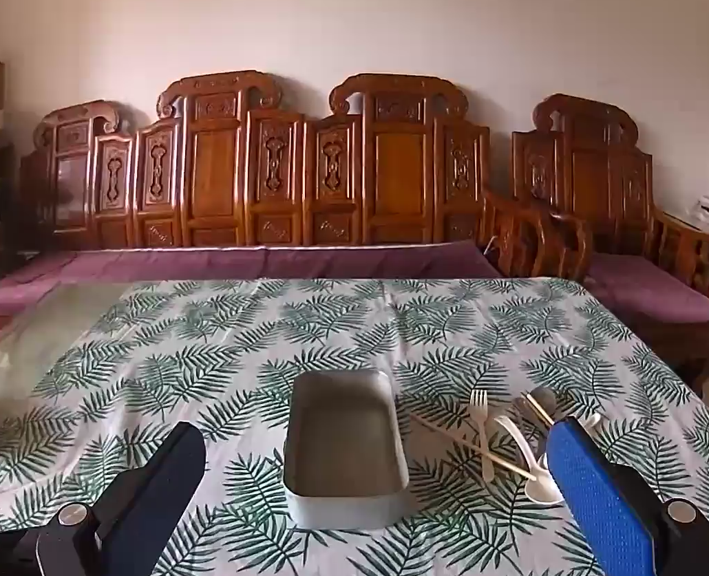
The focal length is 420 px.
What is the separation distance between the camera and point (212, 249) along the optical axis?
1.516 metres

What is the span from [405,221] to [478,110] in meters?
0.549

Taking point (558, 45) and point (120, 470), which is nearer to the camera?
point (120, 470)

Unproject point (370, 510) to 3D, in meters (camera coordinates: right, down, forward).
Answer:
(0.013, 0.210, 0.360)

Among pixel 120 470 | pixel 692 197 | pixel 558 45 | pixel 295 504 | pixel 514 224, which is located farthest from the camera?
pixel 692 197

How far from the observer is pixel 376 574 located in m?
0.325

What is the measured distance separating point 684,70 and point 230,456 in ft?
7.732

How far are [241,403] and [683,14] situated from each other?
245.9 cm

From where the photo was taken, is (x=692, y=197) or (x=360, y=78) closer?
(x=360, y=78)

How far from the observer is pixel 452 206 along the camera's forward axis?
1.569 m

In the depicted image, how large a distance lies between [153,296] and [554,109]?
1588 millimetres

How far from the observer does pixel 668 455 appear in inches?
16.63

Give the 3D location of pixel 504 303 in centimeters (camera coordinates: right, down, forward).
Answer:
(31.8, 3.2, 85.9)

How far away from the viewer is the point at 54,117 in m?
1.469

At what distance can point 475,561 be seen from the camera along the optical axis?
0.331 metres

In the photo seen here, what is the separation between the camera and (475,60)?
146.5 cm

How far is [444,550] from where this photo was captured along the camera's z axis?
34.6 centimetres

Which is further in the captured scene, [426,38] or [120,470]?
[426,38]

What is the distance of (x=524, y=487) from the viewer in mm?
414

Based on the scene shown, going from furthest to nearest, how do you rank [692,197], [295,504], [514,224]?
[692,197], [514,224], [295,504]

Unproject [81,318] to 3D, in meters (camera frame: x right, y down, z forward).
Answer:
(-0.587, 0.060, 0.771)

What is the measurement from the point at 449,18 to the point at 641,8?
989 mm

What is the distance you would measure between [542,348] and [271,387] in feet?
1.524
